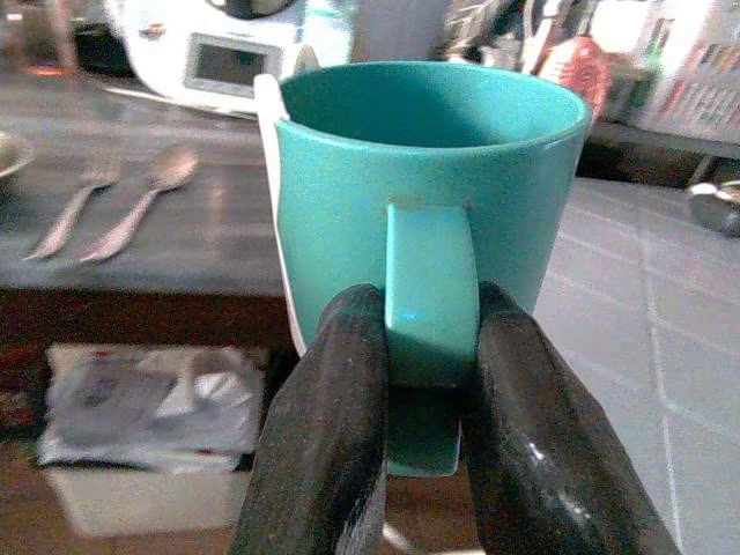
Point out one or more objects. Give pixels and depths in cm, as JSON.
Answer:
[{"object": "teal mug", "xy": [435, 184], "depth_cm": 8.9}]

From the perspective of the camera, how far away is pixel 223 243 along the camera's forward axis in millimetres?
349

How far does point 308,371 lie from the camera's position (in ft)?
0.219

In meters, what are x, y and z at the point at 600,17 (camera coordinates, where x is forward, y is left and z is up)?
(0.772, -0.388, 0.419)

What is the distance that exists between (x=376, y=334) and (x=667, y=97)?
79.3 cm

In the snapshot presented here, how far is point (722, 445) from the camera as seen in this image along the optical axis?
243 mm

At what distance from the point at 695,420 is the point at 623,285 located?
163 millimetres

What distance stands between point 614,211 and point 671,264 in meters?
0.139

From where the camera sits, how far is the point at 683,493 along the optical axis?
21.2 cm

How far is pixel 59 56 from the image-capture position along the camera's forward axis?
70.4cm

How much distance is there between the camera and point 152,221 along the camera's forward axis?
14.19 inches

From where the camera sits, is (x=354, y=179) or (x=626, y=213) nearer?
(x=354, y=179)

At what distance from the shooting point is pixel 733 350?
0.332 meters

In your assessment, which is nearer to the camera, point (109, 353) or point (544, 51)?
point (544, 51)

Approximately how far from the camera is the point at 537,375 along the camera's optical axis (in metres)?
0.064

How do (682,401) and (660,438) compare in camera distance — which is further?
(682,401)

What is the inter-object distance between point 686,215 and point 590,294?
1.182 feet

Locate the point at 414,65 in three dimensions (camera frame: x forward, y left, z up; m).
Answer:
(0.165, -0.017, 0.072)
